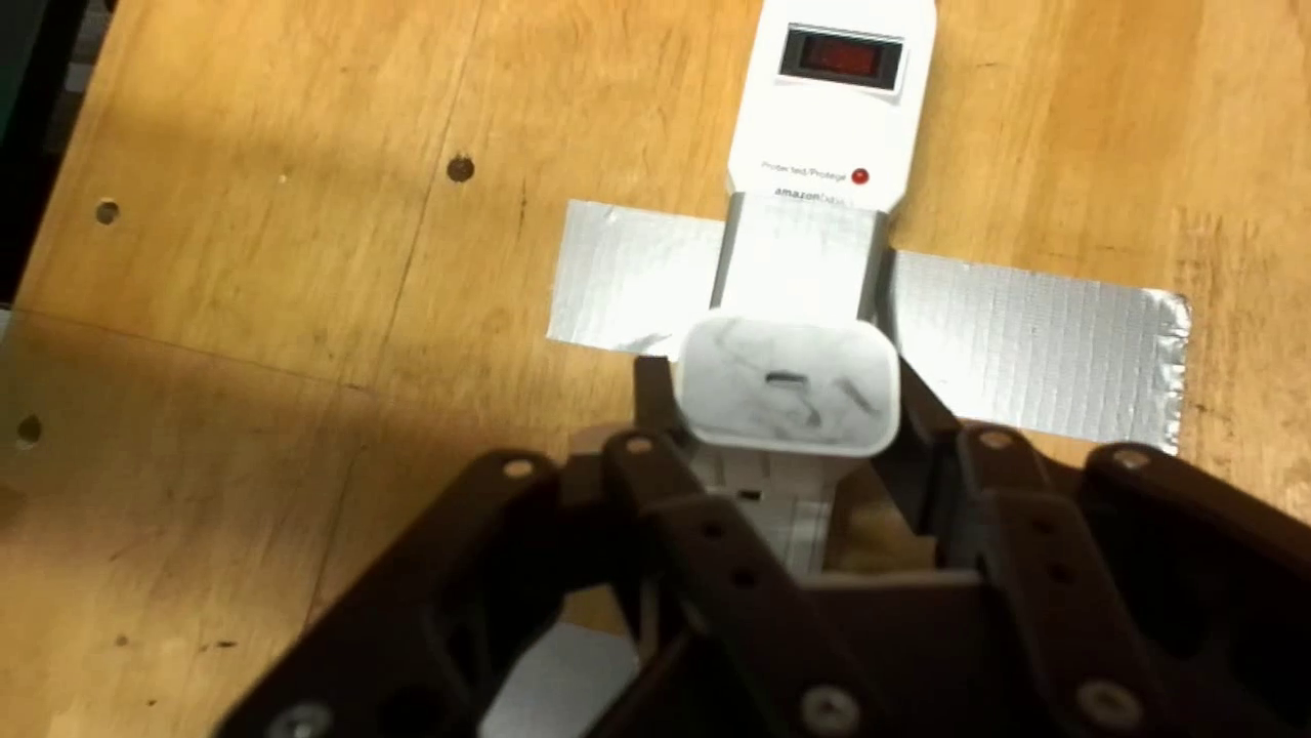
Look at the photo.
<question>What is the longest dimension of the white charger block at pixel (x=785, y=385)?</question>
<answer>4 centimetres</answer>
